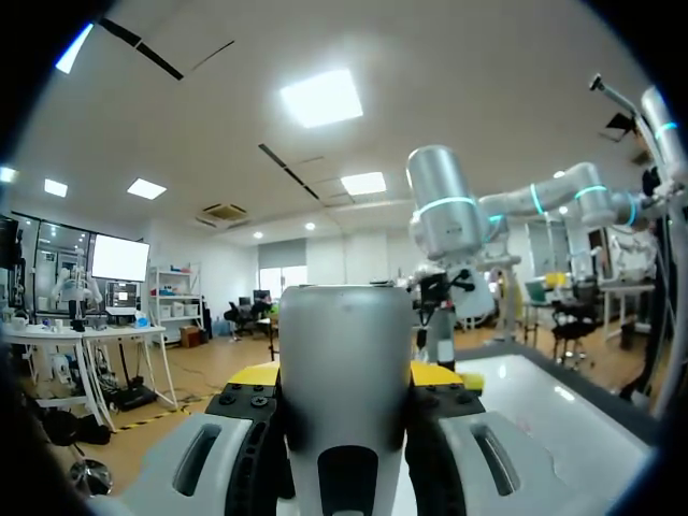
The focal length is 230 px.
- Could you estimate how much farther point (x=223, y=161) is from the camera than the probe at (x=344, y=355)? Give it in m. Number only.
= 2.26
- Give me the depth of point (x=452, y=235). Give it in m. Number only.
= 0.30
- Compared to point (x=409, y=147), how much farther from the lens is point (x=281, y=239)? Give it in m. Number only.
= 3.01
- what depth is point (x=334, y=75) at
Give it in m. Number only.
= 1.30
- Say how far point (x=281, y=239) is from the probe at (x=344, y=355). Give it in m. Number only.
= 5.70
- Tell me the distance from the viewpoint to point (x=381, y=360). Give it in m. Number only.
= 0.07
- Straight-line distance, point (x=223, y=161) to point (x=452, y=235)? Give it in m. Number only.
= 2.95
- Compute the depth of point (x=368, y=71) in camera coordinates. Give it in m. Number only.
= 1.34
